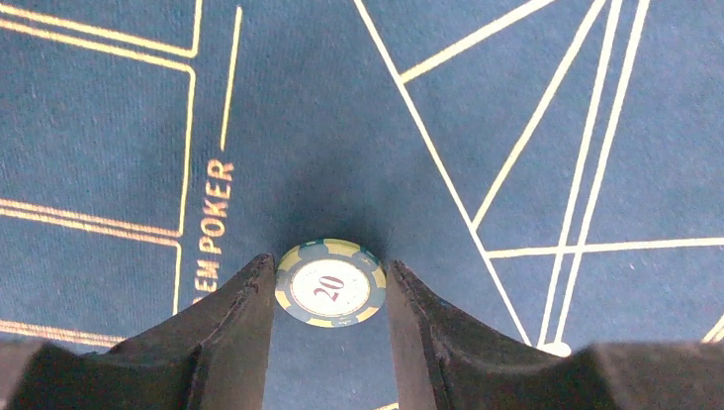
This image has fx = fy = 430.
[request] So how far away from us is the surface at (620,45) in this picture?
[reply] 0.120 metres
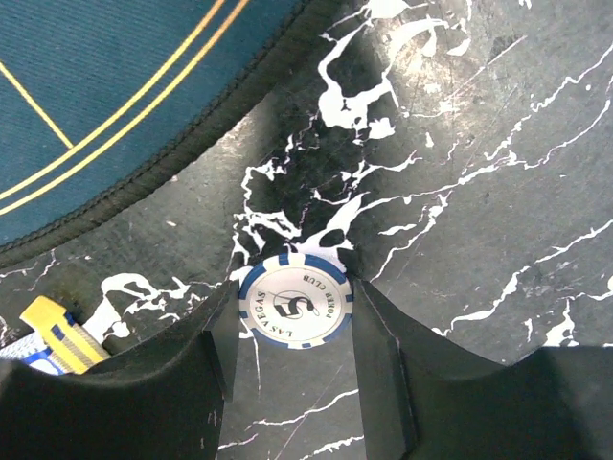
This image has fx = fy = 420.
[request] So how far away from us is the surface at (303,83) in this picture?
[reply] 0.124 metres
